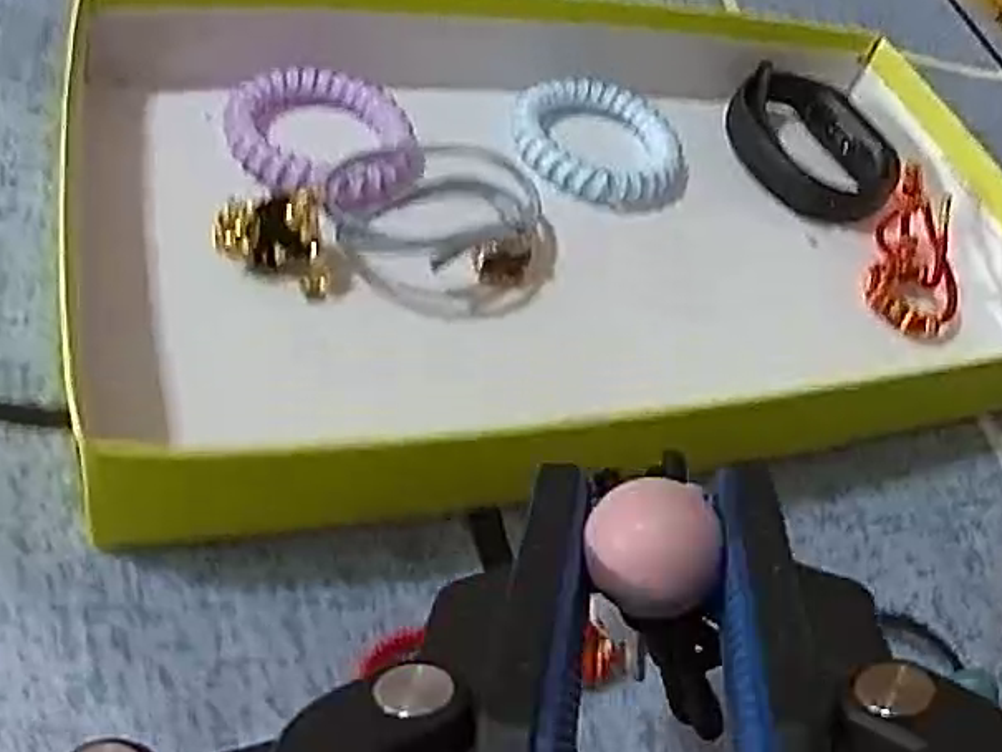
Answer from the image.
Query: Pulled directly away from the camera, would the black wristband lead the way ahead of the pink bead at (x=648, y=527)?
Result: Yes
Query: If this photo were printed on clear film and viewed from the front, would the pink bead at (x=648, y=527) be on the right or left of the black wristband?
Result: Left
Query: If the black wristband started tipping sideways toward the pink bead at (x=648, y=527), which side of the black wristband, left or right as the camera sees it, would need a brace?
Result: Left
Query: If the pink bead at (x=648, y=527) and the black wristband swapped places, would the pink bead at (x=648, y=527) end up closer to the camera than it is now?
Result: No
